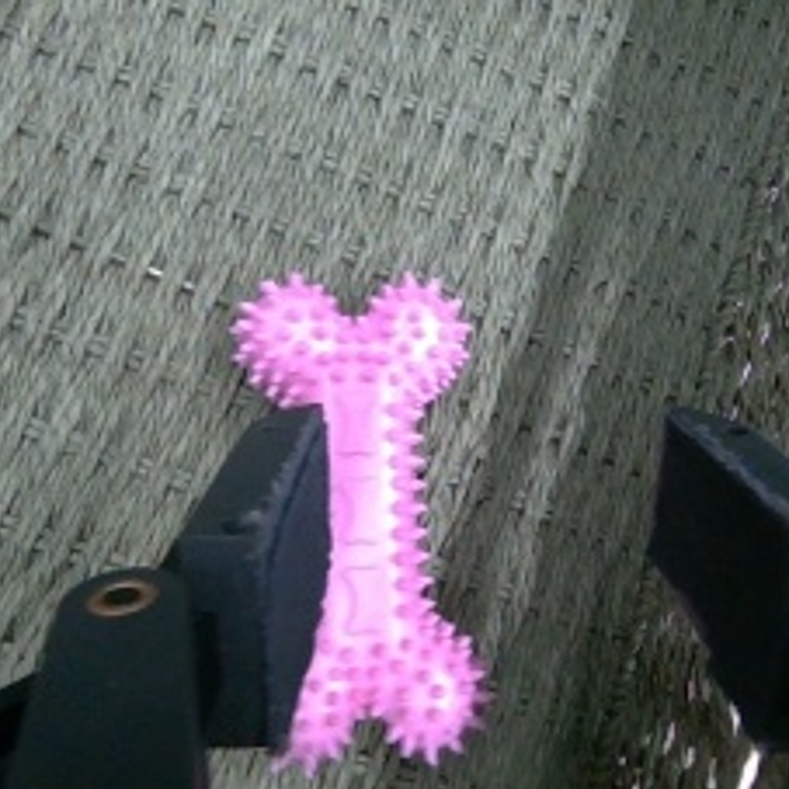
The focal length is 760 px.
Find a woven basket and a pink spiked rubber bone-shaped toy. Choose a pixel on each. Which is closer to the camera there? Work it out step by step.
Woven basket: pixel (12, 182), depth: about 20.3 cm
Pink spiked rubber bone-shaped toy: pixel (363, 366), depth: about 18.1 cm
Compare the depths: 18.1 < 20.3
Closer to the camera: pink spiked rubber bone-shaped toy
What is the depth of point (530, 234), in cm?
22.3
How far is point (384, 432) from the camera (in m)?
0.180
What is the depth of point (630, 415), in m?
0.219
